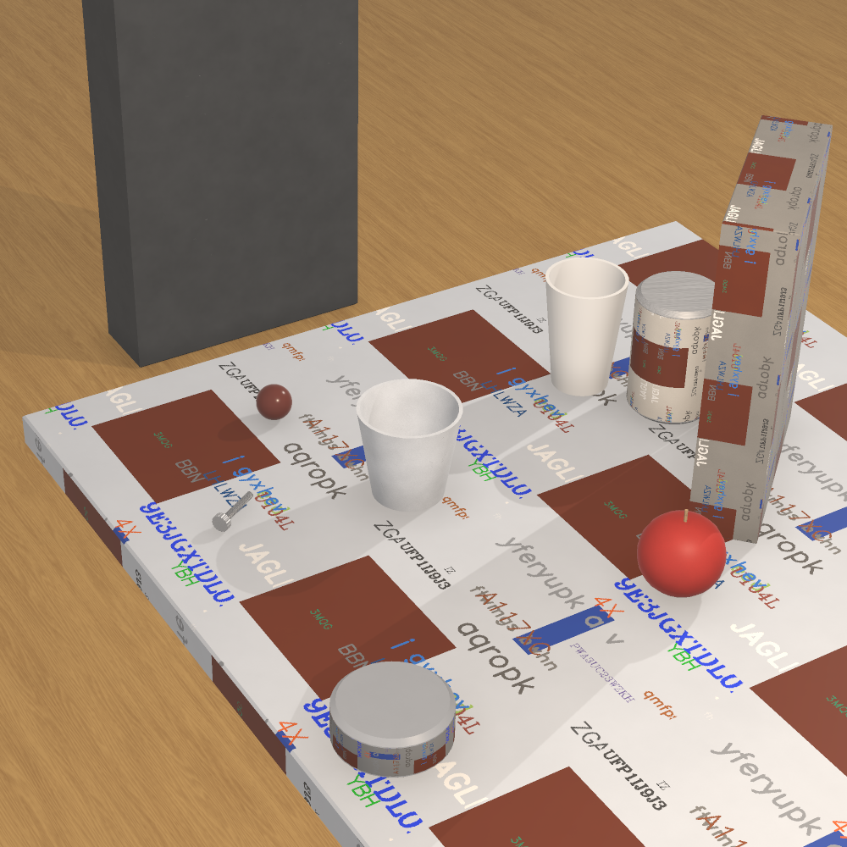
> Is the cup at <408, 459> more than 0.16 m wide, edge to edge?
Nope.
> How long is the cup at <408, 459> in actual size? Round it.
Around 0.1 m.
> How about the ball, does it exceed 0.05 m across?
Nope.
